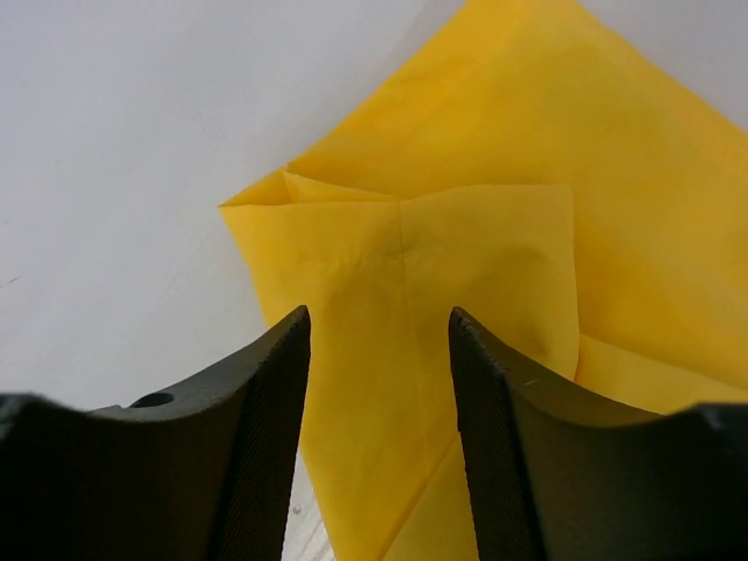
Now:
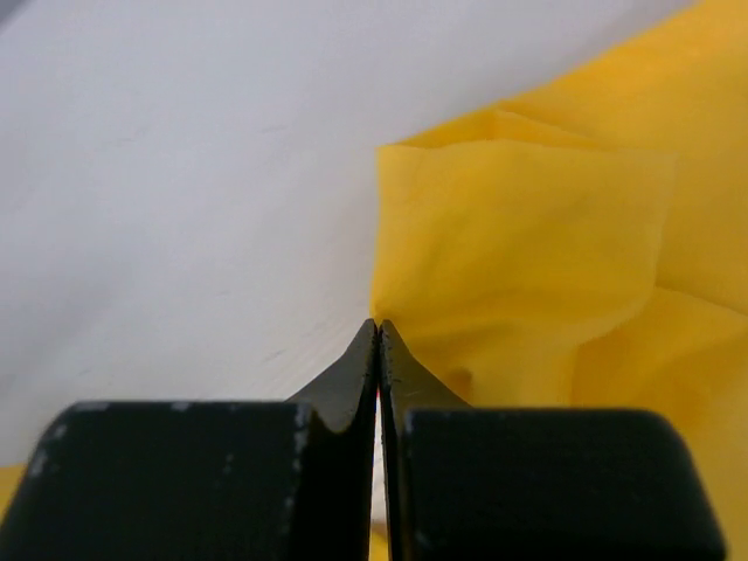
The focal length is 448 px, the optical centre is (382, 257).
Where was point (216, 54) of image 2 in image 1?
out of view
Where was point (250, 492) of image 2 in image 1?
on the gripper
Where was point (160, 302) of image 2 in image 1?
out of view
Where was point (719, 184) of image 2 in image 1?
[492, 252]
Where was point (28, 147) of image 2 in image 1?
out of view
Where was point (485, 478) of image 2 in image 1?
on the gripper
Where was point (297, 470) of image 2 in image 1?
on the gripper
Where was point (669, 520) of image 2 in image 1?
on the gripper
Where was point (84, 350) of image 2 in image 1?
out of view
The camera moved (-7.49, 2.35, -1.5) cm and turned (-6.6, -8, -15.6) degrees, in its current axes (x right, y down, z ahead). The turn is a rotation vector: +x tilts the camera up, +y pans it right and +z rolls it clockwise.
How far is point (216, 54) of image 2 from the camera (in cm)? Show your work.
In image 1: out of view, so can't triangulate
Depth ≈ 26.9 cm
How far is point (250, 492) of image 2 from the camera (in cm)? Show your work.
In image 1: it moves with the camera, so can't triangulate
Depth ≈ 2.8 cm
